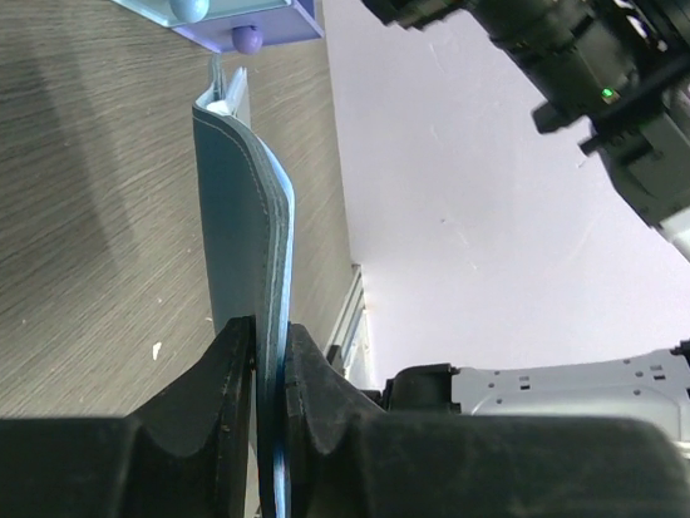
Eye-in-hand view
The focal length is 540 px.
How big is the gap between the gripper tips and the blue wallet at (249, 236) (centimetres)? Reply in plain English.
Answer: It's 2.7 cm.
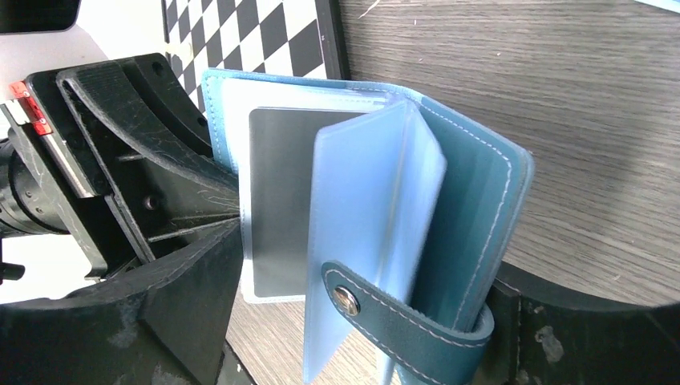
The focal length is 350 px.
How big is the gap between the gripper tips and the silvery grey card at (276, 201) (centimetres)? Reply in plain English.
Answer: It's 3.0 cm.
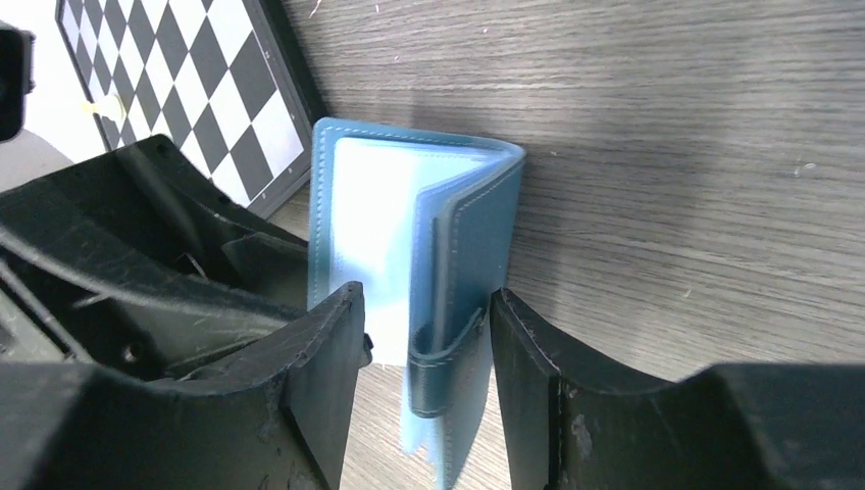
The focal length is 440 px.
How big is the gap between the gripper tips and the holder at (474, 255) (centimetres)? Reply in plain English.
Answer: It's 2.4 cm.
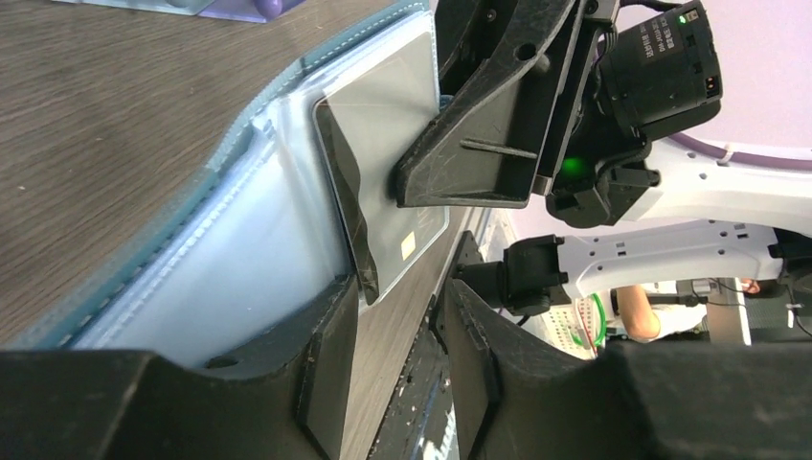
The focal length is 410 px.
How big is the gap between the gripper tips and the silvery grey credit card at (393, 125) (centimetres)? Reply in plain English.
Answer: It's 5.5 cm.
